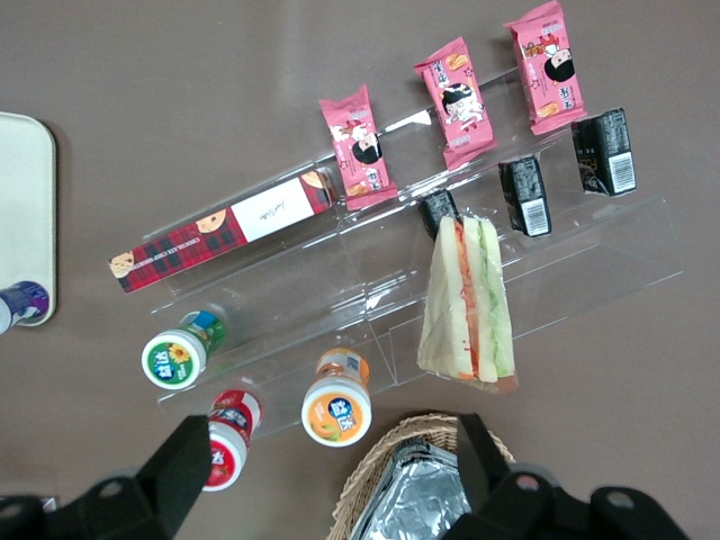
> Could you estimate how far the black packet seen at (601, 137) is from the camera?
~378 mm
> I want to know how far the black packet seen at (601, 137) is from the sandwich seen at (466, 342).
~225 mm
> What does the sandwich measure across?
~68 mm
